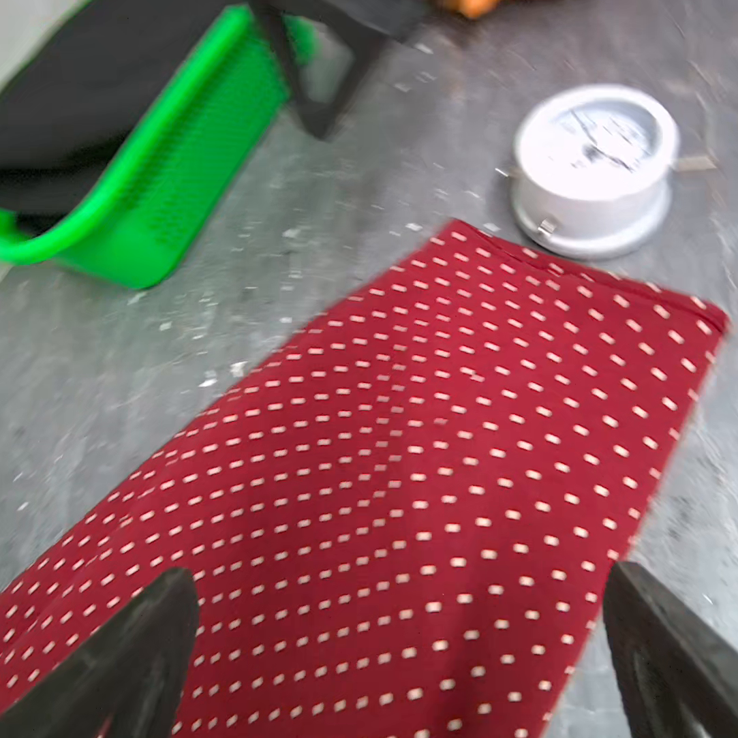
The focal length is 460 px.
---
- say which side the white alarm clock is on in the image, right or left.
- Right
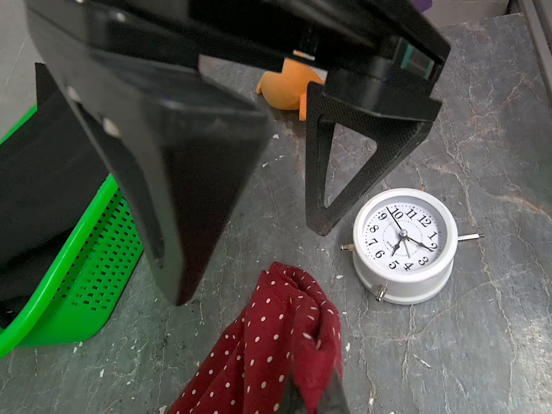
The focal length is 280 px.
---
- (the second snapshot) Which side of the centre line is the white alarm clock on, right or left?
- Right
